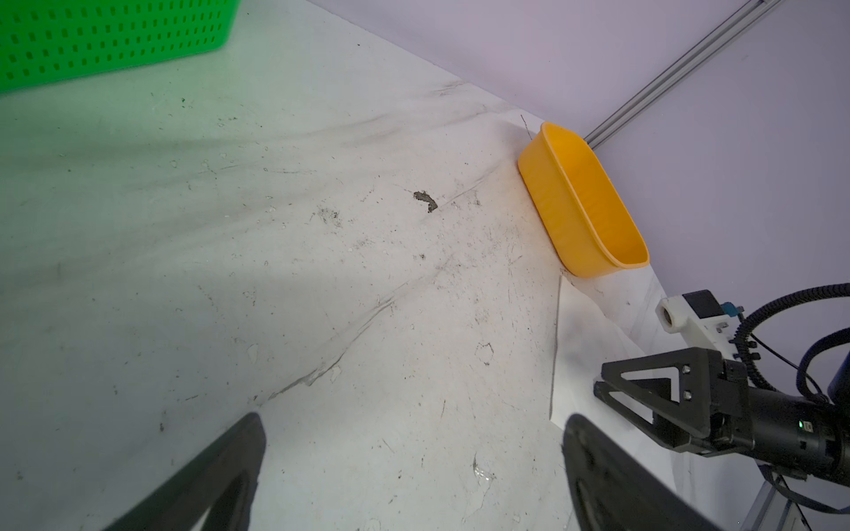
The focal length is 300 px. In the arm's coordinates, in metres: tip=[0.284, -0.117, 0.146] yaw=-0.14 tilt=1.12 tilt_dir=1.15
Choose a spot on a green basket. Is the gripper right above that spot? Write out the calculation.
Green basket: at (66, 39)
Where the gripper would land: (311, 453)
Offset right in the image ≈ -0.191 m
Offset up in the image ≈ 0.192 m
Image right, in the arm's axes = (cos(yaw), sin(yaw)) = (cos(-0.14), sin(-0.14)) = (0.990, -0.140)
Image up, in the arm's axes = (-sin(yaw), cos(yaw)) = (0.140, 0.990)
Move = offset right * image right + offset up * image up = -0.191 * (0.990, -0.140) + 0.192 * (0.140, 0.990) = (-0.162, 0.217) m
New position = tip + move = (0.284, -0.117) + (-0.162, 0.217) = (0.122, 0.100) m
Length of the move = sqrt((-0.162)^2 + 0.217^2) = 0.271 m
Lined up (within 0.02 m)? 0.271 >= 0.02, so no
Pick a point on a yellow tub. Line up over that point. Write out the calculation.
Yellow tub: at (591, 229)
Where the gripper would land: (311, 453)
Offset right in the image ≈ 0.302 m
Offset up in the image ≈ 0.238 m
Image right, in the arm's axes = (cos(yaw), sin(yaw)) = (cos(-0.14), sin(-0.14)) = (0.990, -0.140)
Image up, in the arm's axes = (-sin(yaw), cos(yaw)) = (0.140, 0.990)
Move = offset right * image right + offset up * image up = 0.302 * (0.990, -0.140) + 0.238 * (0.140, 0.990) = (0.332, 0.193) m
New position = tip + move = (0.284, -0.117) + (0.332, 0.193) = (0.616, 0.076) m
Length of the move = sqrt(0.332^2 + 0.193^2) = 0.384 m
Lined up already (within 0.02 m)? 0.384 >= 0.02, so no
